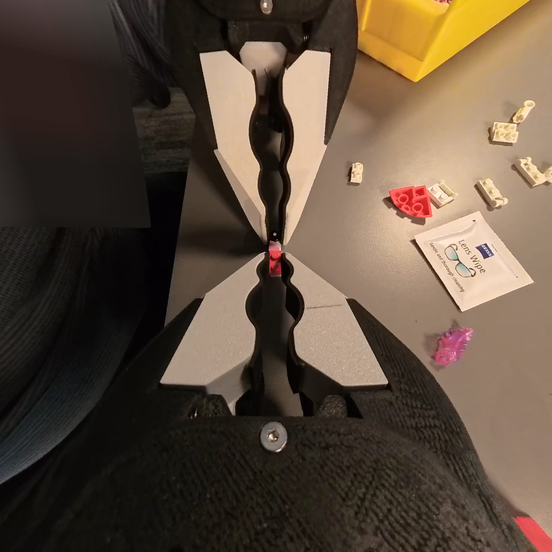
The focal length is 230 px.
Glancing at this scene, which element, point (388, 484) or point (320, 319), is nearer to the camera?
point (388, 484)

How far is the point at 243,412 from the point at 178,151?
1321 millimetres

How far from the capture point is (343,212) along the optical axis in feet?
0.556

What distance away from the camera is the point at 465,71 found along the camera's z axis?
0.208 metres

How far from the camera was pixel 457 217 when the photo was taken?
16.2 centimetres

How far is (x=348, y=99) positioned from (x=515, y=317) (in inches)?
8.25

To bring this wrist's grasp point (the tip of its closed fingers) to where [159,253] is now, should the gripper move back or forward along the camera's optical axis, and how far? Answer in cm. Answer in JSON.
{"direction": "forward", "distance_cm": 11.0}

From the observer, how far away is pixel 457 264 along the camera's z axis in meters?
0.149

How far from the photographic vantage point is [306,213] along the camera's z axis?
0.171m

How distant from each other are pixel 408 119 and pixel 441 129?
1.06 inches

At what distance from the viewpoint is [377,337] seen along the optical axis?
78 mm

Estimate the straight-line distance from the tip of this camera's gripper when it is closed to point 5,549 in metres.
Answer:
0.310

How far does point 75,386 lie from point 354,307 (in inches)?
8.73

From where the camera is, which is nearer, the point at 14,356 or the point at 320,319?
the point at 320,319

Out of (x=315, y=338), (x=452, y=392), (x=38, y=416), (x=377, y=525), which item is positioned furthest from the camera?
(x=38, y=416)

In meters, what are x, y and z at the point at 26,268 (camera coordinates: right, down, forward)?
(-0.149, -0.005, 0.138)

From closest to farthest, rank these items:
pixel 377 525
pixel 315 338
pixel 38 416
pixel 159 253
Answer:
pixel 377 525 → pixel 315 338 → pixel 38 416 → pixel 159 253

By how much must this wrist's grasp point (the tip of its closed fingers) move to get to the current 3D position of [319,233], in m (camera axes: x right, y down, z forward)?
(0.031, -0.017, 0.012)

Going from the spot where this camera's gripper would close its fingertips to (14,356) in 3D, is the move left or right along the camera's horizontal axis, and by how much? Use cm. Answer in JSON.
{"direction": "left", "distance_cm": 15.7}

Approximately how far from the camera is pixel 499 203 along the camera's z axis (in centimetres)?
16.0

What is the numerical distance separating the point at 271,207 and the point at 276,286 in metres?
0.063

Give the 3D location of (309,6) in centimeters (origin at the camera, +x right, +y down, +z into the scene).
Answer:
(1.5, -12.2, 10.5)

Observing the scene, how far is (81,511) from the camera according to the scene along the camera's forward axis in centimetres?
4.1

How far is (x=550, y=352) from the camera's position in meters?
0.131

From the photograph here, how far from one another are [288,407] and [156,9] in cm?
26.6

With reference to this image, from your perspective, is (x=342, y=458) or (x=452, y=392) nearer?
(x=342, y=458)

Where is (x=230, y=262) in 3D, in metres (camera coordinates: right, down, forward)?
(-0.032, -0.010, 0.162)
